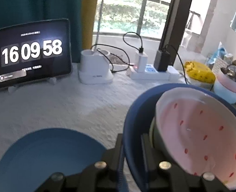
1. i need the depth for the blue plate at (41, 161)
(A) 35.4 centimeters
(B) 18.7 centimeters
B
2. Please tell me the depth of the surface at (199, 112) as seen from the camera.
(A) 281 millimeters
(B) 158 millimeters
B
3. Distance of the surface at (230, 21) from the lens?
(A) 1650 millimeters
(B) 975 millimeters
A
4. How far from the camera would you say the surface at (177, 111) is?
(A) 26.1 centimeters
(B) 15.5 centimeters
B
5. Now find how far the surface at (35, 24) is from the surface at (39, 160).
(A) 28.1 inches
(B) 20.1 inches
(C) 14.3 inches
C
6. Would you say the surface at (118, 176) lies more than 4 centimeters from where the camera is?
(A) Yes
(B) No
A
